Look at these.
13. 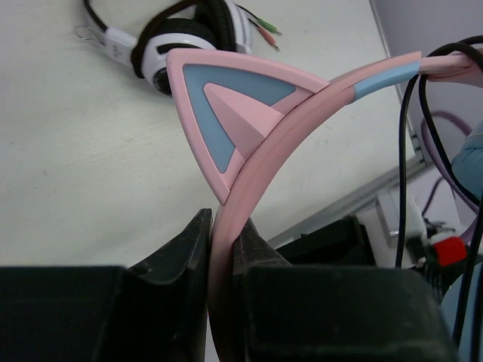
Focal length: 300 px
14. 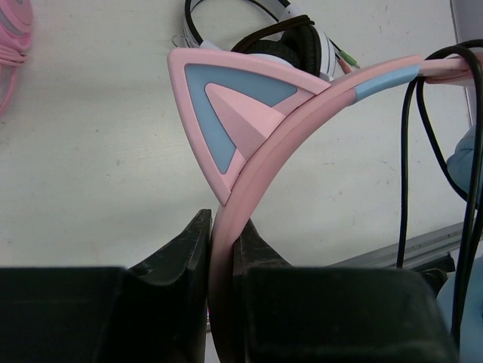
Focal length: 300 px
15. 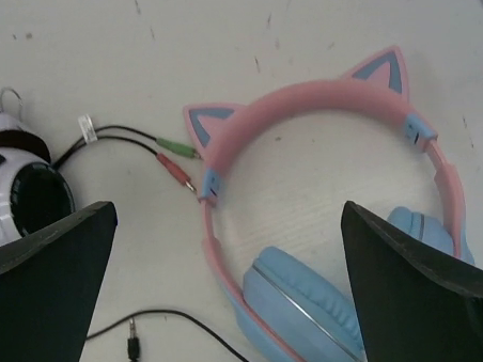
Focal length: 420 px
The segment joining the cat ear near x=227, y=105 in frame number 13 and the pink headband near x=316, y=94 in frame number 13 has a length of 1.1 inches.
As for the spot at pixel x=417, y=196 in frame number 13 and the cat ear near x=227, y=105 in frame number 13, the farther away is the spot at pixel x=417, y=196 in frame number 13.
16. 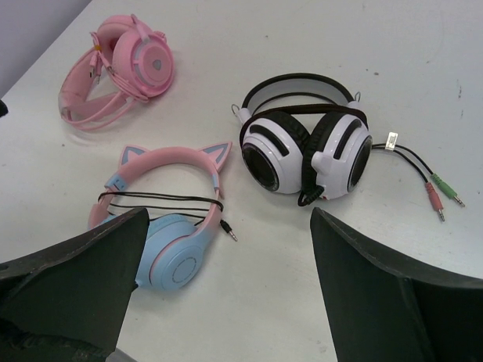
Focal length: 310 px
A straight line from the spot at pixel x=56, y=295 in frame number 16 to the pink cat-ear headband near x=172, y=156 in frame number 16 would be 14.9 inches long.
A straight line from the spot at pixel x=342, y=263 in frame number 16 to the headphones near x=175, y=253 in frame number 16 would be 9.4 inches long.
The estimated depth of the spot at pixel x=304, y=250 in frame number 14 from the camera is 17.6 inches.
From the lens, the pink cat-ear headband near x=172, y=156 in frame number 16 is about 17.6 inches away.
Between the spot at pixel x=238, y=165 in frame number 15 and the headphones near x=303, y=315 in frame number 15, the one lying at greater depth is the spot at pixel x=238, y=165 in frame number 15.
